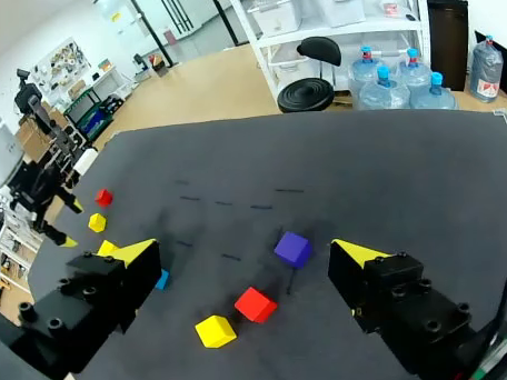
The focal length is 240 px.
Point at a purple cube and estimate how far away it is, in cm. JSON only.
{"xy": [294, 247], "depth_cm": 24.8}
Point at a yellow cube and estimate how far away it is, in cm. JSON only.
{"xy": [215, 330], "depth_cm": 20.7}
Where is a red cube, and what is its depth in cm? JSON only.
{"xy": [254, 305], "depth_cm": 21.7}
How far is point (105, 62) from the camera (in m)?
3.728
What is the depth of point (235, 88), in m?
2.413
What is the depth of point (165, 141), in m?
0.593
